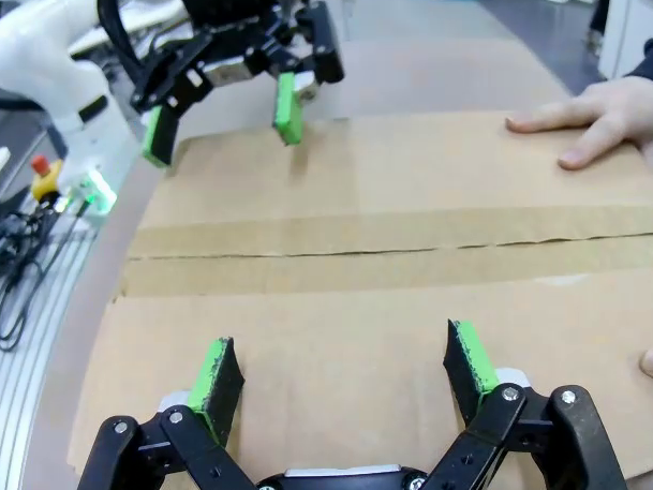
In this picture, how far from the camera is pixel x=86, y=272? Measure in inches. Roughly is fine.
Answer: 14
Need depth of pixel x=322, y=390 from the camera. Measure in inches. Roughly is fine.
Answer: 6
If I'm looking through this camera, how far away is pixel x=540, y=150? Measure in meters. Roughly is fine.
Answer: 0.22
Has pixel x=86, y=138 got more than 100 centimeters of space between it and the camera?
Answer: No.
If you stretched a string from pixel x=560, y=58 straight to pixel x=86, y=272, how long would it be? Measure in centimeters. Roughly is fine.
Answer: 289
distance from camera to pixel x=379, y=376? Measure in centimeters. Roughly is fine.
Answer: 14
